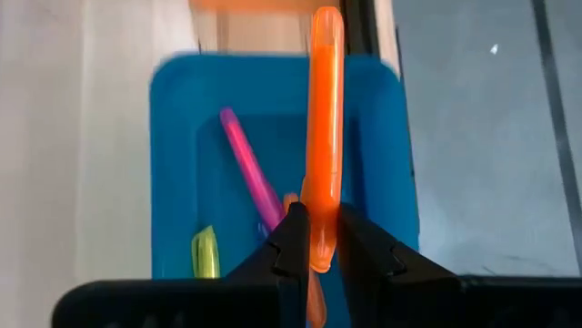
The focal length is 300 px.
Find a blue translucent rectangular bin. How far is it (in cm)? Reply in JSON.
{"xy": [182, 164], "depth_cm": 17.8}
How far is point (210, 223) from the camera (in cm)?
19.2
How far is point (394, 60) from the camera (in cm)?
22.5
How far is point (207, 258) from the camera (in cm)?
18.2
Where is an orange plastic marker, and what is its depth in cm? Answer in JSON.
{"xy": [324, 118], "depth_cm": 9.6}
